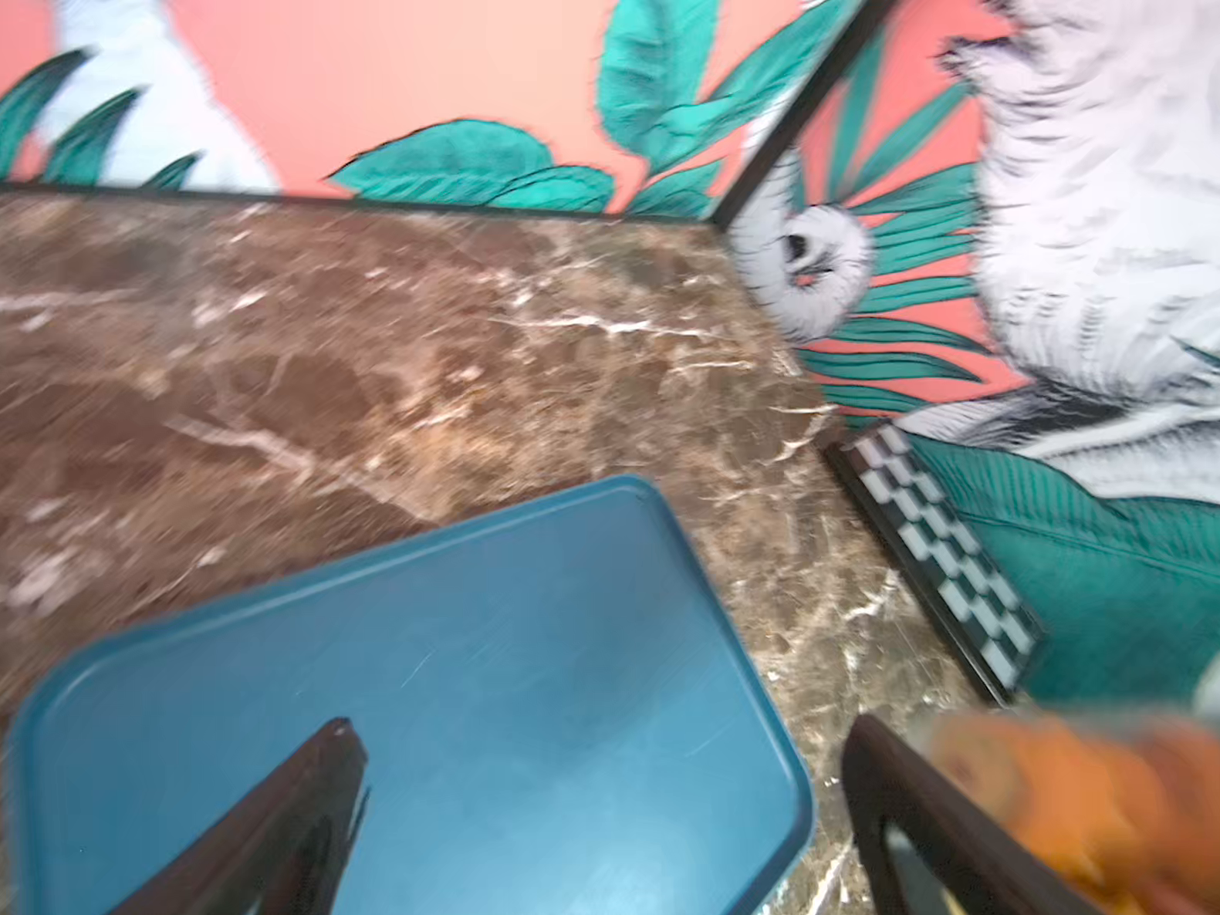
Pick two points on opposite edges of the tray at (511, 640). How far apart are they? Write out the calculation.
Actual span ≈ 40.9 cm
Edge pixels: (26, 700), (770, 700)
Span in pixels = 770 - 26 = 744 px
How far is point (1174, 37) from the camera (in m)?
0.440
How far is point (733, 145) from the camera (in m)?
0.700
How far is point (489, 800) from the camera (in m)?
0.279
